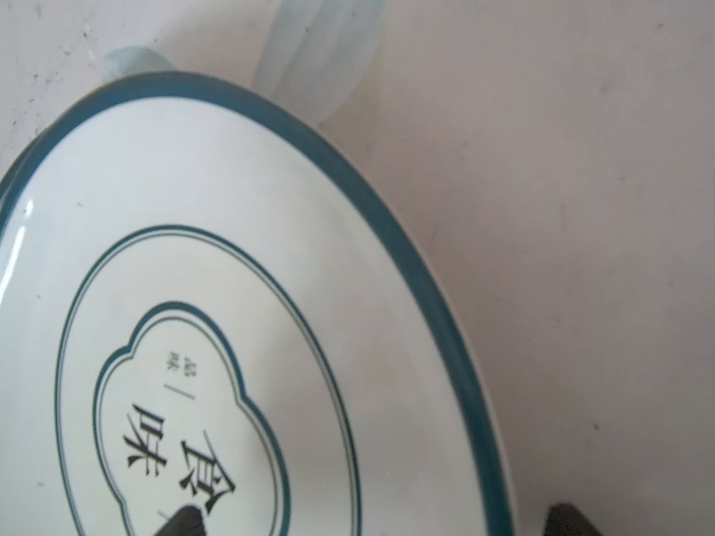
Quick one: in the hand's frame, is the plate at (209, 345) up or down from the tool line, and how far? Round it.
2 cm up
What's the approach-axis offset to the plate at (209, 345) from the fingertips? Round it.
4 cm
To center the gripper on the plate at (209, 345), go left or right?
Left
